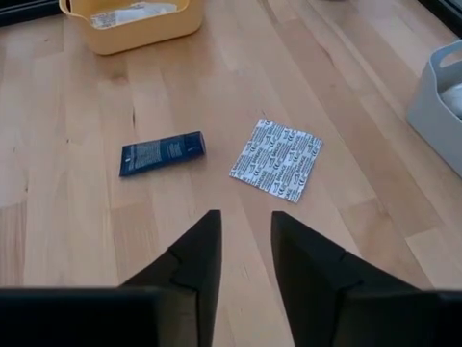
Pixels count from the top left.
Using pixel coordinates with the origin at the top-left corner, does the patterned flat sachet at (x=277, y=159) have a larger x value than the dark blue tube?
yes
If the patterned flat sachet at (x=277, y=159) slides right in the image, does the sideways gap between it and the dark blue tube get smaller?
no
